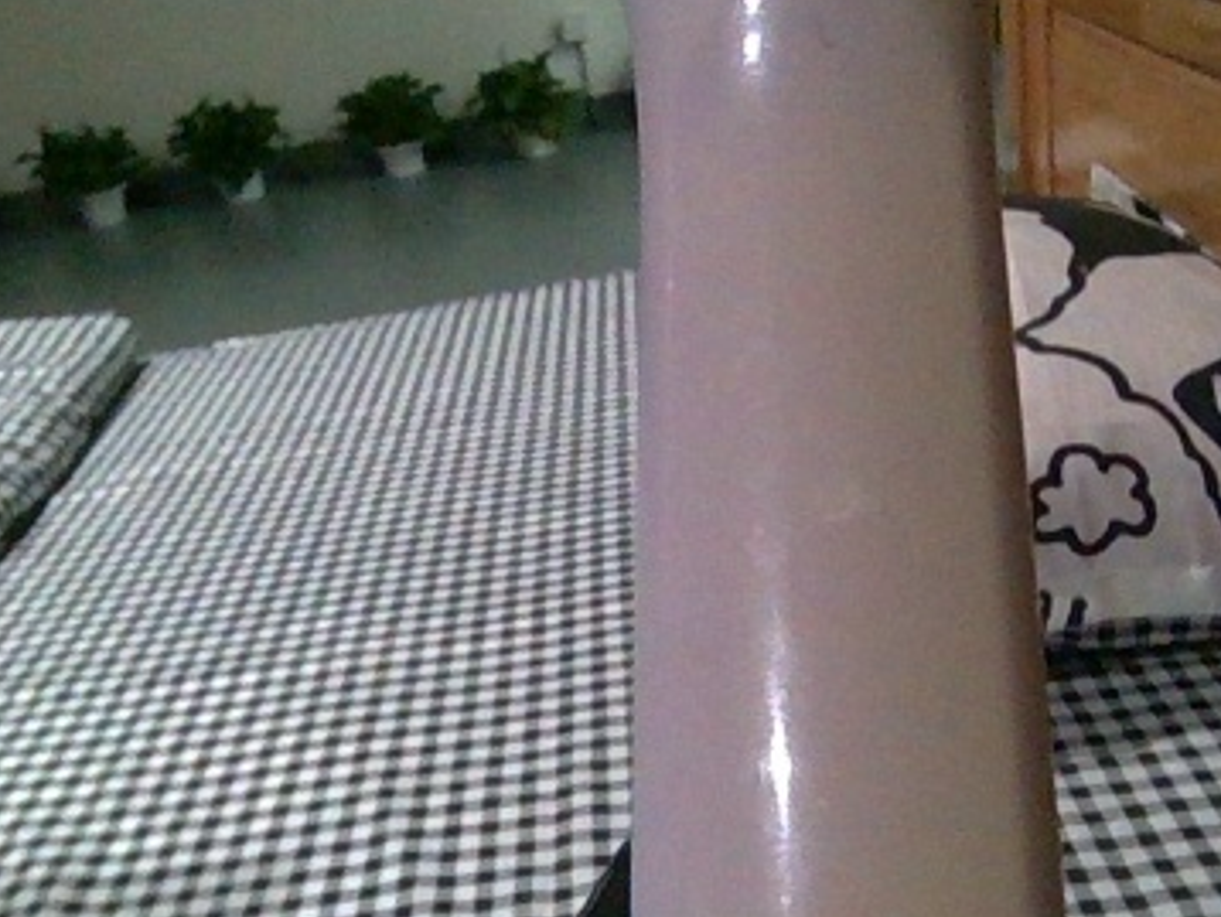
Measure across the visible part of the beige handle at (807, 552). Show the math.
Real size ≈ 2.4 cm
Endpoints: (637, 560), (1029, 542)
Size in pixels = √((1029 − 637)² + (560 − 542)²) = 392 px
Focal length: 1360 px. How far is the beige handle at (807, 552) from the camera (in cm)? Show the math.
Depth = focal length × real size ÷ size in pixels = 1360 × 2.4 ÷ 392 = 8.3 cm
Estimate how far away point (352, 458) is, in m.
1.236
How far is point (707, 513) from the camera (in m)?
0.083
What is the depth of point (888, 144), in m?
0.088
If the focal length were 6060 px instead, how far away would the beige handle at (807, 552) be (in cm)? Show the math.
Depth = focal length × real size ÷ size in pixels = 6060 × 2.4 ÷ 392 = 37.1 cm
